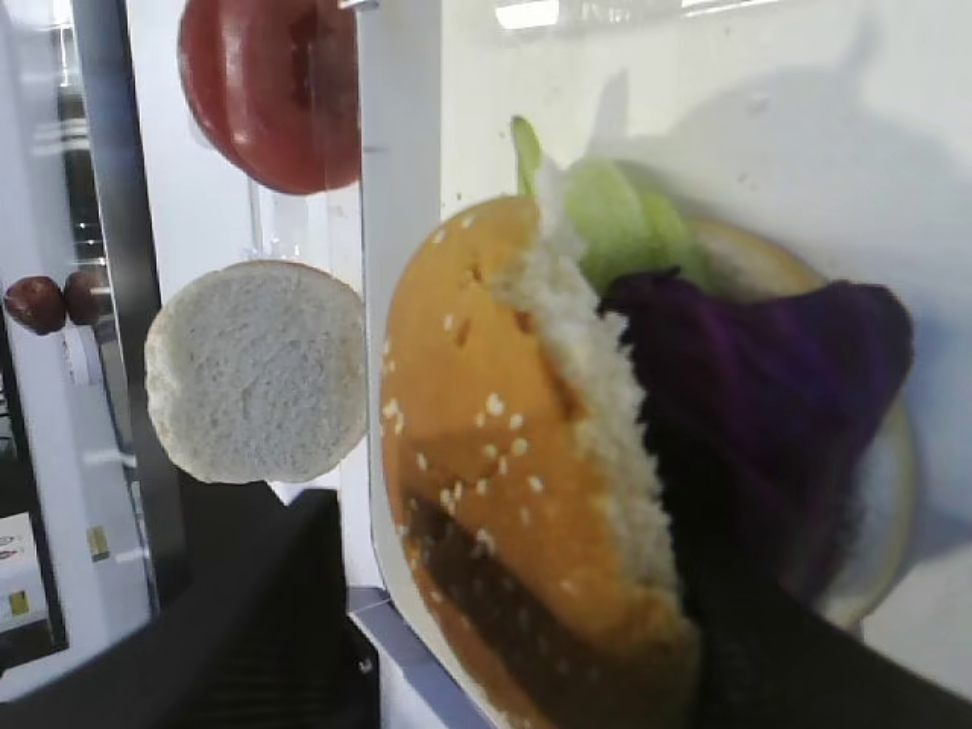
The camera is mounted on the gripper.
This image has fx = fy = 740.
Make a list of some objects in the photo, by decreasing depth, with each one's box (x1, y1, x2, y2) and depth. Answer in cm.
1. dark red fruit: [3, 276, 65, 336], 103.7 cm
2. white bread bun half: [146, 261, 366, 483], 26.9 cm
3. red tomato: [179, 0, 360, 194], 23.7 cm
4. green lettuce leaf: [510, 117, 711, 293], 14.7 cm
5. white bread bun half: [693, 220, 917, 629], 13.5 cm
6. white tray: [360, 0, 972, 697], 13.0 cm
7. purple cabbage leaf: [601, 272, 913, 601], 11.4 cm

